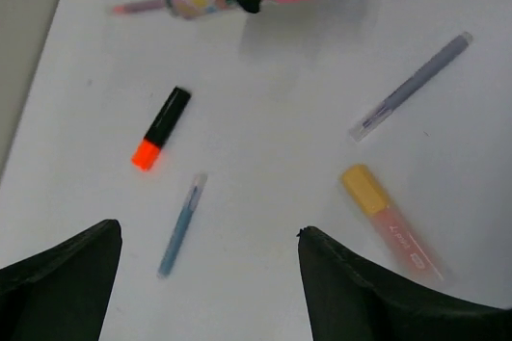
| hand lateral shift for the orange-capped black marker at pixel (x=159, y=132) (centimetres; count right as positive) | -6.9 |
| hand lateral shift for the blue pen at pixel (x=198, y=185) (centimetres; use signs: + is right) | -2.2 |
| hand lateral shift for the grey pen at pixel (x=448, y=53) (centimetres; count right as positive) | +18.8 |
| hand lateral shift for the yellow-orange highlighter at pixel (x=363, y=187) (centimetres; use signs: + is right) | +12.1 |
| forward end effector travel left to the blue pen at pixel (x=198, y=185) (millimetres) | 184 |
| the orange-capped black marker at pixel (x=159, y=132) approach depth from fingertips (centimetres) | 24.6 |
